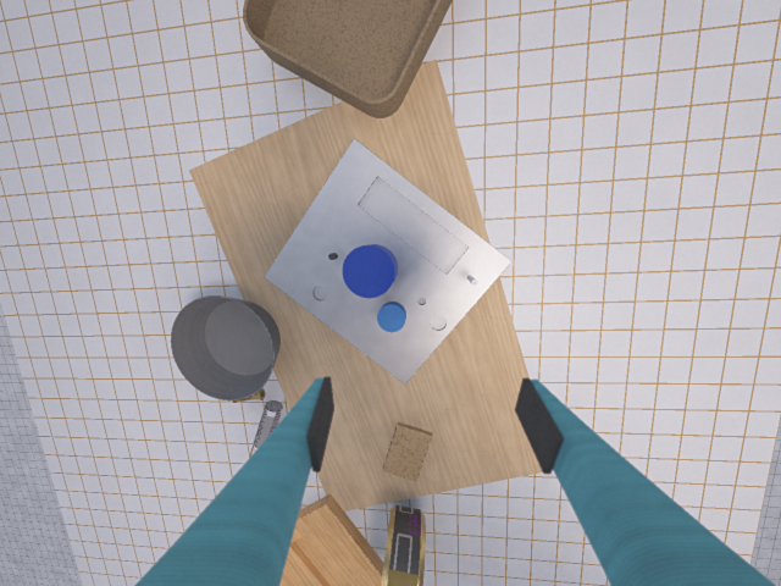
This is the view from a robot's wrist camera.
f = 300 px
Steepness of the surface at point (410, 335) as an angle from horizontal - 0°
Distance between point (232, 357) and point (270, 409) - 2.7 inches
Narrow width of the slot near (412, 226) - 1.2 inches
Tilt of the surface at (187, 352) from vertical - 18°
